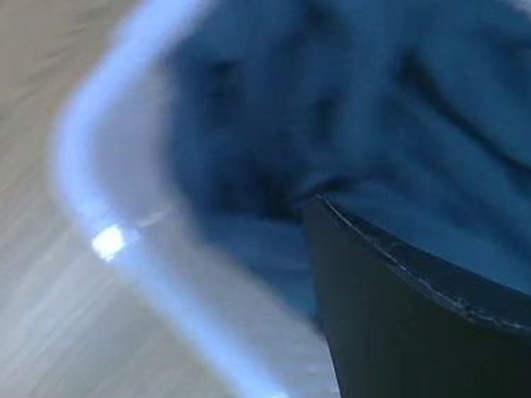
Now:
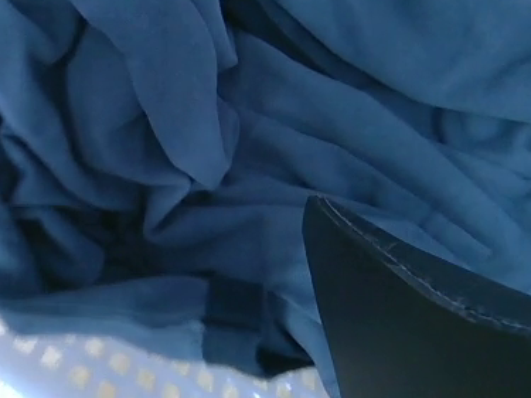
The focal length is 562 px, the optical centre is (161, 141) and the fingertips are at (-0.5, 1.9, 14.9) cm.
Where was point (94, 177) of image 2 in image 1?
[275, 141]
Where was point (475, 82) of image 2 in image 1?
out of view
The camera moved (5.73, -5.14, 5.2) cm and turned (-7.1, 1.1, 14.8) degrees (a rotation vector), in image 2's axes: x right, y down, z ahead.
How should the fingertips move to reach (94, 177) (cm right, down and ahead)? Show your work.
Match in image 1: (275, 141)
Lens distortion: small
With the camera's turn undone = (275, 141) rotated by (7.1, -1.1, -14.8) degrees = (252, 44)
Disparity in x = 252 − 94 = 158 px
Pixels from centre = 252 − 161 = 91 px
Depth = (focal length × move right − pixels from centre × move ahead) / disparity = (562 × 5.73 − 91 × 5.2) / 158 = (3220.26 − 473.2) / 158 = 2747.06 / 158 = 17.4 cm
Right of the camera = (x − centre x) × depth / focal length = (94 − 161) × 17.4 / 562 = -2.1 cm
Down from the camera = (y − centre y) × depth / focal length = (177 − 141) × 17.4 / 562 = 1.1 cm
Offset = (right, down, depth) − fingertips = (-2.1, 1.1, 17.4) − (-0.5, 1.9, 14.9) = (-1.6, -0.8, 2.5) cm
Would closing now pinch that exact spot? no
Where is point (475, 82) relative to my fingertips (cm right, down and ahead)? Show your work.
Match in image 1: out of view, so can't triangulate
Depth by eye ≈ 20.1 cm
Right of the camera ≈ 11.4 cm
Down from the camera ≈ -2.1 cm
Offset = (right, down, depth) − fingertips = (11.4, -2.1, 20.1) − (-0.5, 1.9, 14.9) = (11.9, -4.0, 5.2) cm
Would closing now pinch that exact spot? no
